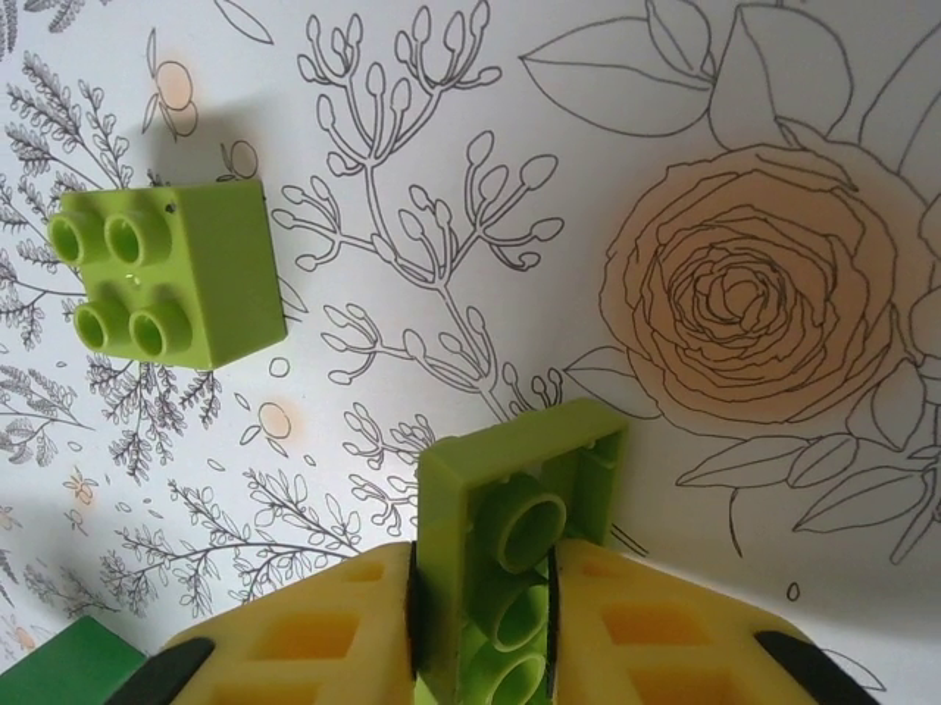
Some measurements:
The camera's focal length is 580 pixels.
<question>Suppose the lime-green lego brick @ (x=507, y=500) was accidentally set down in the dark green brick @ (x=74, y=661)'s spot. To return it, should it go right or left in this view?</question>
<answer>right</answer>
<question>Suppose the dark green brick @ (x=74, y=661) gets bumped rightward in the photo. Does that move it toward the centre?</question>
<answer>yes</answer>
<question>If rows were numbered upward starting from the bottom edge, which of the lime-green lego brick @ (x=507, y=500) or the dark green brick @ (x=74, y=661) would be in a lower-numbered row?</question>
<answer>the dark green brick</answer>
